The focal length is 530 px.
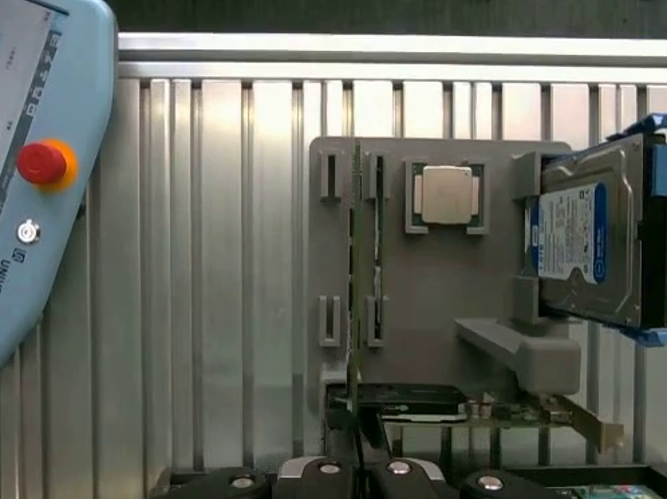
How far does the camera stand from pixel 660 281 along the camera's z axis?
10.61 inches

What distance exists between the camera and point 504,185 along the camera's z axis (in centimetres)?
41.6

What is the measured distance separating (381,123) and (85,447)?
1.137ft

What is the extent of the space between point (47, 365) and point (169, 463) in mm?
123

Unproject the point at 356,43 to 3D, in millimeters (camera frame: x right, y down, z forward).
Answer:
(19, -163, 419)

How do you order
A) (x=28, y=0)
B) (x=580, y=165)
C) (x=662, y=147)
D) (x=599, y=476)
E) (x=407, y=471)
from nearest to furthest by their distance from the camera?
(x=407, y=471) < (x=662, y=147) < (x=580, y=165) < (x=28, y=0) < (x=599, y=476)

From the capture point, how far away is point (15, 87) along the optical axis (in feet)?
1.220

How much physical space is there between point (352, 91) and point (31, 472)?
395mm

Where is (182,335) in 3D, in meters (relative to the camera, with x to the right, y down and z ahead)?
(-0.118, 0.067, 0.412)

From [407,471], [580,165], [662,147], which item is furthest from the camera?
[580,165]

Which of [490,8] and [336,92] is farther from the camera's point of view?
[490,8]

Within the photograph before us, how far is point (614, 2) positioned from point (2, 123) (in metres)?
1.399

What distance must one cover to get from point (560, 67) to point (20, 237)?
0.431 metres

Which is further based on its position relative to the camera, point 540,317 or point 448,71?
point 448,71

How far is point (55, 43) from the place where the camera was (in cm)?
37.0

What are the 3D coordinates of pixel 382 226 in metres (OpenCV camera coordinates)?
(0.037, -0.017, 0.401)

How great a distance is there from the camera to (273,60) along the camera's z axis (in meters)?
0.422

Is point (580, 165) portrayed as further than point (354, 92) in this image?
No

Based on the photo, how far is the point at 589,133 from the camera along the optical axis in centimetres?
43.0

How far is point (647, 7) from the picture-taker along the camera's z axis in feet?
4.245

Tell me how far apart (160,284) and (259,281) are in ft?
0.255

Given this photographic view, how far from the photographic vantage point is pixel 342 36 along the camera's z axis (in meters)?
0.420

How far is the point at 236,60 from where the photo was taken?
420 mm
